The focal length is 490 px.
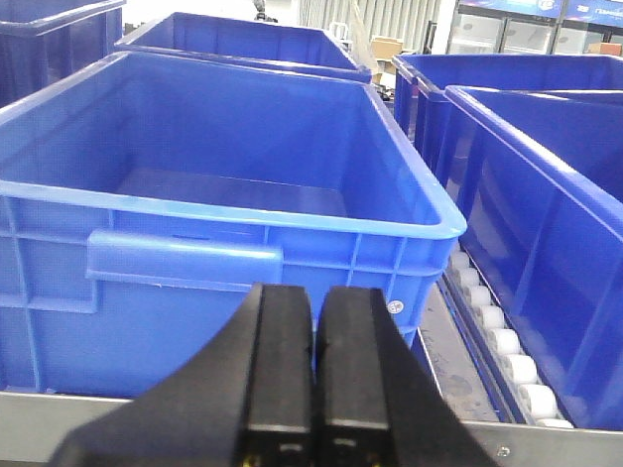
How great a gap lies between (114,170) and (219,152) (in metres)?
0.137

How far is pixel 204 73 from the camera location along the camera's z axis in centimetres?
60.7

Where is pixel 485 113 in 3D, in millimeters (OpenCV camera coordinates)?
(183, -127, 518)

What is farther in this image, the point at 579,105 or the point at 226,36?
the point at 226,36

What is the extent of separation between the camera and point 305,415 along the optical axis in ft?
0.250

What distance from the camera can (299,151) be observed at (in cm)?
66.3

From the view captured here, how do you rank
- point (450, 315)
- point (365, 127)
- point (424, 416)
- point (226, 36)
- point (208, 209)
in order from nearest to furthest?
1. point (424, 416)
2. point (208, 209)
3. point (450, 315)
4. point (365, 127)
5. point (226, 36)

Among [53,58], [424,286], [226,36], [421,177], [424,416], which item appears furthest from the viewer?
[226,36]

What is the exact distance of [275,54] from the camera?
3.242 ft

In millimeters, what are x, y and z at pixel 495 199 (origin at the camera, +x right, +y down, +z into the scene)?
(191, -35, 515)

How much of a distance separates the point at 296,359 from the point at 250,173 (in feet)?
1.962

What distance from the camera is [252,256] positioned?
0.912 ft

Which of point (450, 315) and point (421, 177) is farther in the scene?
point (450, 315)

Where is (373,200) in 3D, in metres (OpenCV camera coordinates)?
(0.068, -0.036, 0.534)

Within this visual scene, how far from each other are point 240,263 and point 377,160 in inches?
11.77

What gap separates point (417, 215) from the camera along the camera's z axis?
1.193ft

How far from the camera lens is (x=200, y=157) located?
65.4 cm

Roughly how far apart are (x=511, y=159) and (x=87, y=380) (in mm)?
424

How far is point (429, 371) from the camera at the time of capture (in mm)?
426

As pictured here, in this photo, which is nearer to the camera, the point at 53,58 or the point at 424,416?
the point at 424,416

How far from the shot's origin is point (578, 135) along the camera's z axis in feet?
2.254

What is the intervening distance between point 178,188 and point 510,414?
17.74 inches

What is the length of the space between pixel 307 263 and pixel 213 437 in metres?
0.224
